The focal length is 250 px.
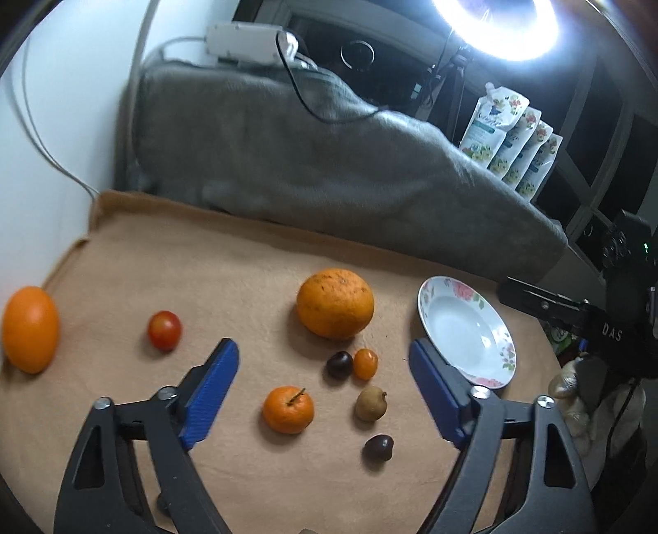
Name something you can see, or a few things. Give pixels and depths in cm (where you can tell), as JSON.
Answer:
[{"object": "mandarin", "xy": [288, 408], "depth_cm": 15.4}, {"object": "ring light", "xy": [497, 29]}, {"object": "smooth orange", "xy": [29, 328]}, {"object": "grey blanket", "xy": [329, 163], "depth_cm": 26.9}, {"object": "kumquat", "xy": [365, 364], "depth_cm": 21.3}, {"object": "red tomato", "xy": [163, 330], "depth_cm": 16.5}]

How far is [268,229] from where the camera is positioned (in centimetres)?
31.5

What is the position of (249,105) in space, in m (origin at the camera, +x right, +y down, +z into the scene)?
(-0.082, -0.185, 0.226)

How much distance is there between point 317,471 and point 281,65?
0.390 meters

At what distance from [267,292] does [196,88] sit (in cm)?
25.3

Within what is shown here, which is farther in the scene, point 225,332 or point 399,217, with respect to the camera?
point 399,217

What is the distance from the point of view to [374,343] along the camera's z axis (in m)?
0.254

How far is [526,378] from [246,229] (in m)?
0.473

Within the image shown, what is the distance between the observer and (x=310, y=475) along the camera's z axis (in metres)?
0.140

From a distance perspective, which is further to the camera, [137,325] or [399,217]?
[399,217]

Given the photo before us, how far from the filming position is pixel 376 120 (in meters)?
0.249

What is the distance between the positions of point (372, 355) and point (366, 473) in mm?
107

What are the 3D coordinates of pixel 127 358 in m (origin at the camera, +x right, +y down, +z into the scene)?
(-0.160, 0.070, 0.152)

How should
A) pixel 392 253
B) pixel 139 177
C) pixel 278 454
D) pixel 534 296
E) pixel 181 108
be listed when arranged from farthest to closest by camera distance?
pixel 392 253, pixel 139 177, pixel 181 108, pixel 278 454, pixel 534 296

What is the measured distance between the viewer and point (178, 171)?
0.872 ft

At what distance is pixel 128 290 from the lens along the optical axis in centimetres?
19.3

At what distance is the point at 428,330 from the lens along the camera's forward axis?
0.873ft

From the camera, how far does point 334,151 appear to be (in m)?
0.261
